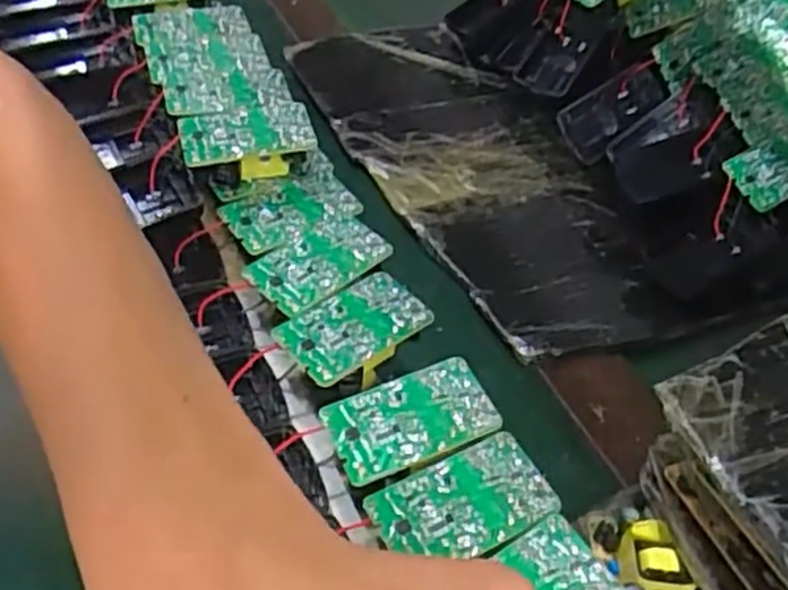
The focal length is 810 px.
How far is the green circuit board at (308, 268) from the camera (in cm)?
36.9
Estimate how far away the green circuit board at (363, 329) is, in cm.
34.7
